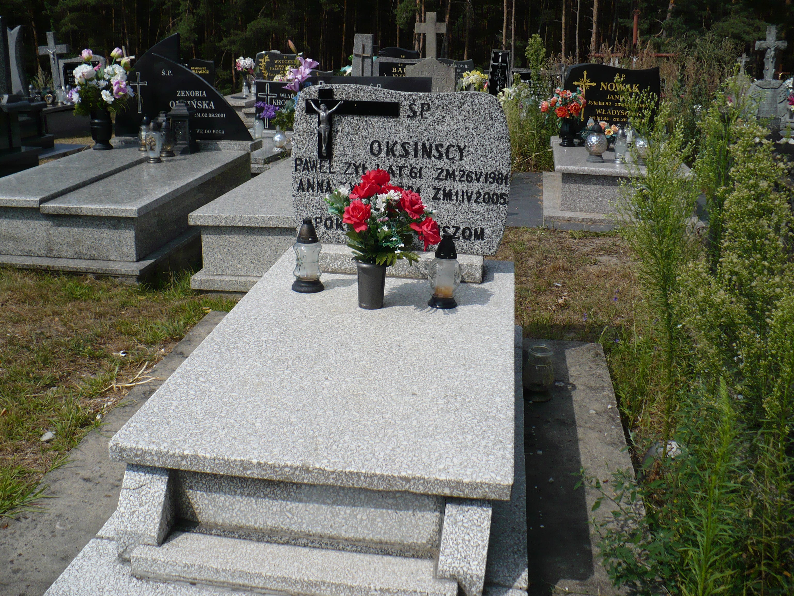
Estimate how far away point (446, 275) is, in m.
3.07
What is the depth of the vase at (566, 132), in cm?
673.0
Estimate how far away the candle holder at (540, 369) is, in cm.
324.5
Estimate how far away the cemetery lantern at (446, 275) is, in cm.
313.1
